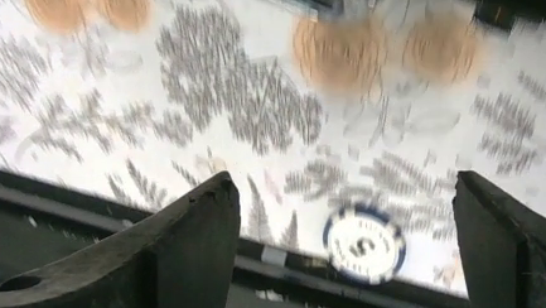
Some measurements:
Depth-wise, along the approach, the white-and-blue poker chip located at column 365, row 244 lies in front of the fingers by 4 centimeters.
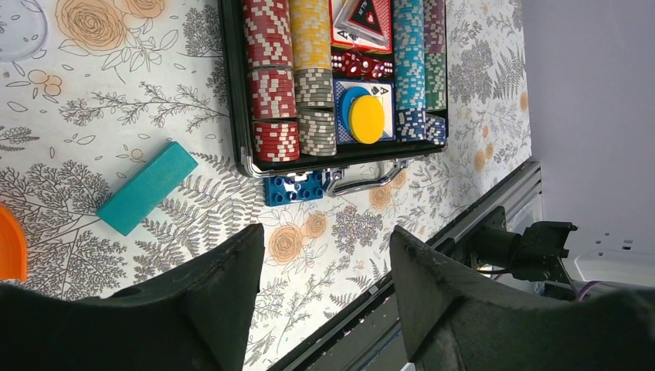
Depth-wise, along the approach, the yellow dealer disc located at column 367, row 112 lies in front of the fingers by 20 centimeters.
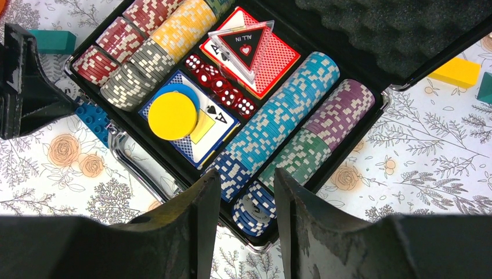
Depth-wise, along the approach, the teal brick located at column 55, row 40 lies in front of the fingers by 21 centimeters.
